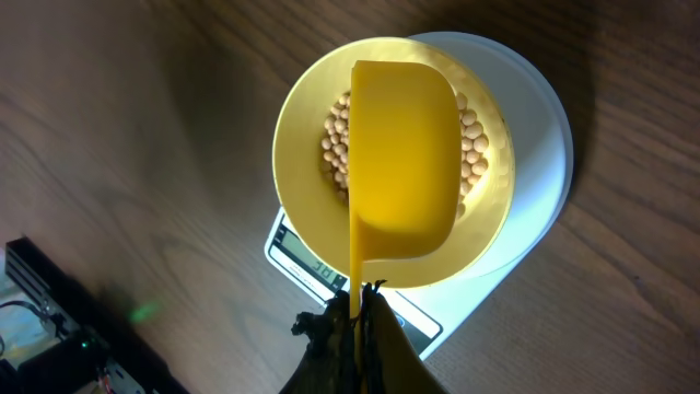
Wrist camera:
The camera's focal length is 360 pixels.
Operator: What is the distance between the camera and the yellow scoop @ (403,164) (cm)? Answer in a sentence.
Robot: The camera sees the yellow scoop @ (403,164) at a depth of 9.7 centimeters.
Operator: closer one? the spot at pixel (223,195) / the spot at pixel (43,363)
Answer in a sentence.
Robot: Of the spot at pixel (223,195) and the spot at pixel (43,363), nearest the camera position is the spot at pixel (223,195).
Operator: Tell me the distance from the viewpoint to the spot at pixel (501,44). Measure in cm. Answer in a sentence.
Robot: The distance from the camera to the spot at pixel (501,44) comes out to 18.6 centimeters.
